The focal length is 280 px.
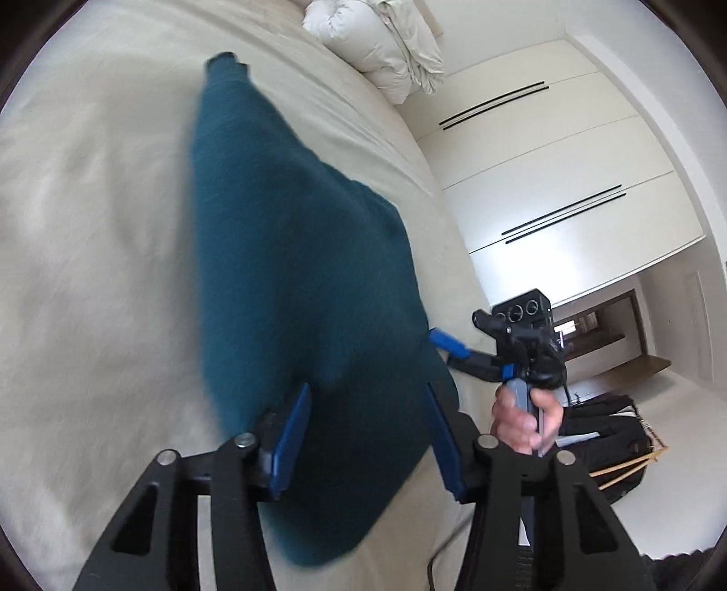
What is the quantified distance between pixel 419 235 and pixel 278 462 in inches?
18.76

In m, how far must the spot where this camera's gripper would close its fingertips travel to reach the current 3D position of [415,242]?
0.367

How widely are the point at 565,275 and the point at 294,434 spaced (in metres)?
1.854

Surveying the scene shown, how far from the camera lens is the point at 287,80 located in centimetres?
29.0

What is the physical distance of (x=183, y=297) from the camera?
0.397ft

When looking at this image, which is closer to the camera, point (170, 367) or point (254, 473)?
point (254, 473)

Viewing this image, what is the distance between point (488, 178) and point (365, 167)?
1.667 metres

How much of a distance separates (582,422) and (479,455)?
1827 millimetres

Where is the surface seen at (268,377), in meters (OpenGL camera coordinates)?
(-0.043, -0.029, -0.117)

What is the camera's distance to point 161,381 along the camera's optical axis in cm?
10.0

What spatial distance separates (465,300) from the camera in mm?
619

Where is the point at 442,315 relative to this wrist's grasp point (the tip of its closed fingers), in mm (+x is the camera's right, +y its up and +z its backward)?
(126, 31, -302)

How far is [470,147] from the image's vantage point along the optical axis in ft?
5.497

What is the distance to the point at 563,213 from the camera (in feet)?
4.455

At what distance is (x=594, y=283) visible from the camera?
50.46 inches

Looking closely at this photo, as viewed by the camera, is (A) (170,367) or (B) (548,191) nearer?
(A) (170,367)

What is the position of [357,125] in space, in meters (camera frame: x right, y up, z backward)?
(-0.014, 0.377, -0.465)

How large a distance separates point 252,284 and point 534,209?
1898 mm

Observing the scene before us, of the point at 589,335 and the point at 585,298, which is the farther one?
the point at 589,335

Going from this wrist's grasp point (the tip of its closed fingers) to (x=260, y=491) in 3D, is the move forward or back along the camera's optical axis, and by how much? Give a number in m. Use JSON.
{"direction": "back", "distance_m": 0.070}

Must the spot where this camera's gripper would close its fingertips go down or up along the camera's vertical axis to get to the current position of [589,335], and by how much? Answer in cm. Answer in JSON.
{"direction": "down", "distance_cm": 30.3}

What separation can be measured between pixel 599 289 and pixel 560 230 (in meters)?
0.452

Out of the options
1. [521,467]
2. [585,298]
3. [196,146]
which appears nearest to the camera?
[521,467]

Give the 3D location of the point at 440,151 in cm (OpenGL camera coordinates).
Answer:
(58.7, 124.7, -181.6)

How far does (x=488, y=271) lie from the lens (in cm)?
169.8

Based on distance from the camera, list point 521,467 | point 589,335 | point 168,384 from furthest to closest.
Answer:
point 589,335 > point 168,384 > point 521,467

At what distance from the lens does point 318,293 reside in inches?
5.93
